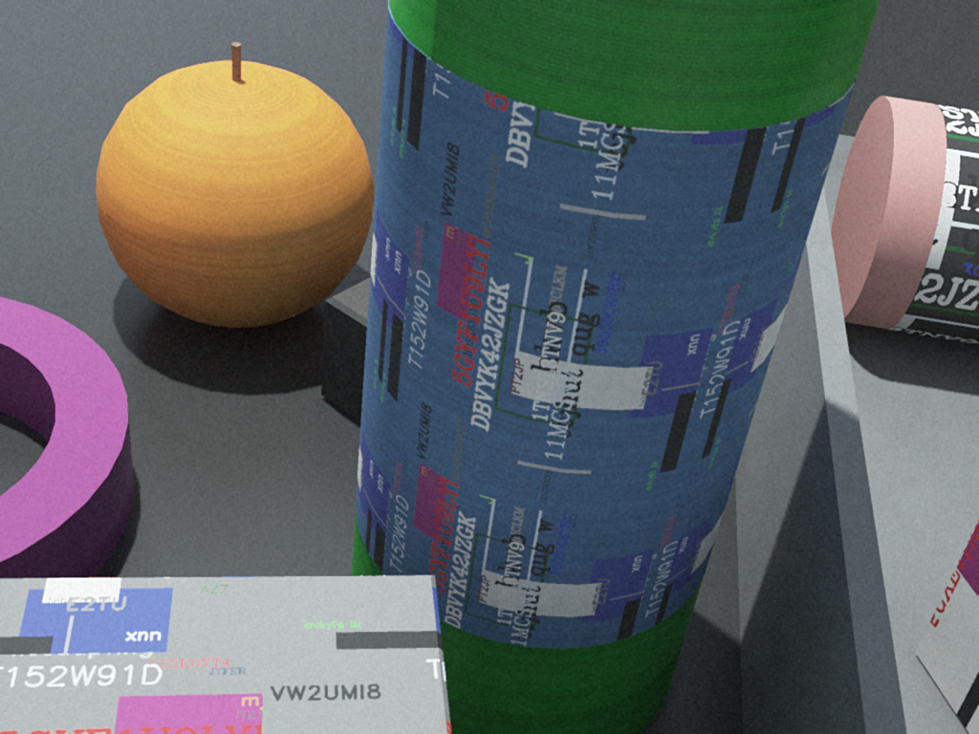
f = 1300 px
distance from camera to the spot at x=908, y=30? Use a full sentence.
The distance from the camera to the spot at x=908, y=30 is 19.4 inches.
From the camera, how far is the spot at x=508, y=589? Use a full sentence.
The photo places the spot at x=508, y=589 at a depth of 9.4 inches.
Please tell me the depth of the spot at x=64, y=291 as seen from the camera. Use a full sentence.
The z-distance from the camera to the spot at x=64, y=291 is 15.2 inches.
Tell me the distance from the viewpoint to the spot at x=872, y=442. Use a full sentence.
The camera is separated from the spot at x=872, y=442 by 14.4 inches.
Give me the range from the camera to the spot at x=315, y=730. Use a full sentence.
The estimated depth of the spot at x=315, y=730 from the camera is 7.7 inches.
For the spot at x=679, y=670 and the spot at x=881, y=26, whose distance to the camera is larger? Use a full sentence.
Comparing the spot at x=679, y=670 with the spot at x=881, y=26, the object at greater depth is the spot at x=881, y=26.
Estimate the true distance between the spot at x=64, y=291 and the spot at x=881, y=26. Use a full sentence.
The estimated distance from the spot at x=881, y=26 to the spot at x=64, y=291 is 12.3 inches.
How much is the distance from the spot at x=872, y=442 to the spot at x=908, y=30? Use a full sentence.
A string stretched from the spot at x=872, y=442 to the spot at x=908, y=30 would measure 7.9 inches.
